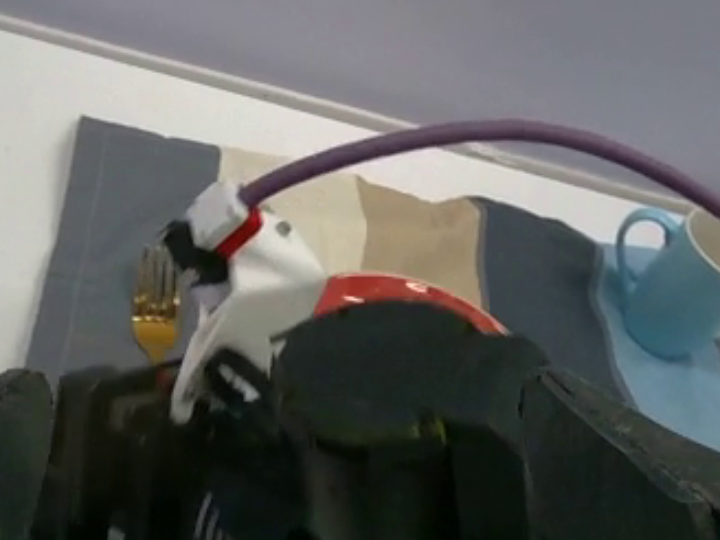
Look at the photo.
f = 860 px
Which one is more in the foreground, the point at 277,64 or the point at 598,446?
the point at 598,446

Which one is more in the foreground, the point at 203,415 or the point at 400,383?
the point at 400,383

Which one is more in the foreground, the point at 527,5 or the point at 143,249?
the point at 143,249

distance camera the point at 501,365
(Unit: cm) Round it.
21 cm

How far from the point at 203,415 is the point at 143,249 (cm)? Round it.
30 cm

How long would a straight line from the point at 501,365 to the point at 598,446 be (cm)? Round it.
10 cm

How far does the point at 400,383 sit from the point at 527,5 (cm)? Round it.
58 cm

